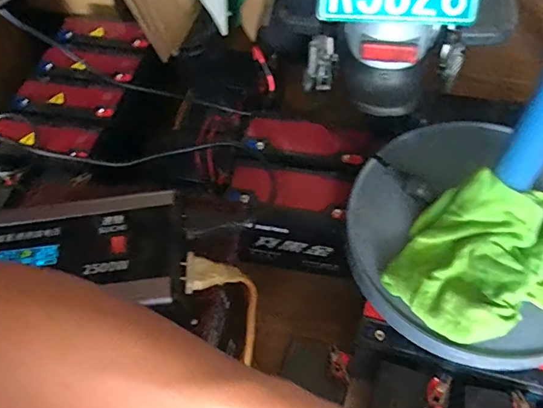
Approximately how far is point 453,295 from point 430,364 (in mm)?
84

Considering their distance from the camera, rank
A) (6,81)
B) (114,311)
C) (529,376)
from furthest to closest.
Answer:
(6,81)
(529,376)
(114,311)

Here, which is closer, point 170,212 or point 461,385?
point 170,212

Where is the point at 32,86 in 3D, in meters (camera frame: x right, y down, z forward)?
(-0.359, -0.176, 0.715)

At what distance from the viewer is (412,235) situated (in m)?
0.50

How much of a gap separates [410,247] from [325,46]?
0.37m

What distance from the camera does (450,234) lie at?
0.46m

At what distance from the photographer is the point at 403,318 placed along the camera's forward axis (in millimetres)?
489

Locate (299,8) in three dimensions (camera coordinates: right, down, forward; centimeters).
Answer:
(4.0, -28.1, 66.6)

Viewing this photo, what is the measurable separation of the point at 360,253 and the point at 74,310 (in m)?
0.35

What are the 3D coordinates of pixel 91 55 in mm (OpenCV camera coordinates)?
(-282, -231, 740)

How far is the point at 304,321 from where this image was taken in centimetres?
67.9

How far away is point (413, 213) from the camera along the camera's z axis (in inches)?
20.23

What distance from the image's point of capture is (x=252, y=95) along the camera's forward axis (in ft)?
2.50

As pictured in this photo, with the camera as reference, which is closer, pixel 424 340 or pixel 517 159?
pixel 517 159

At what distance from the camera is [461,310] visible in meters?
0.42

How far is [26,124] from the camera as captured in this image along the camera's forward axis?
0.68m

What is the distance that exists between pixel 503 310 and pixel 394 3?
32.8cm

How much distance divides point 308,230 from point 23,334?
1.411ft

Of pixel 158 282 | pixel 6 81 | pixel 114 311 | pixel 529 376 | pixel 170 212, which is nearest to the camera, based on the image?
pixel 114 311

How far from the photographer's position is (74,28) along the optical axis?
819 mm

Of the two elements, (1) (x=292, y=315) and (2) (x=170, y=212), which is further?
(1) (x=292, y=315)

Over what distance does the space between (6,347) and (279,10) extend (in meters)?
0.60
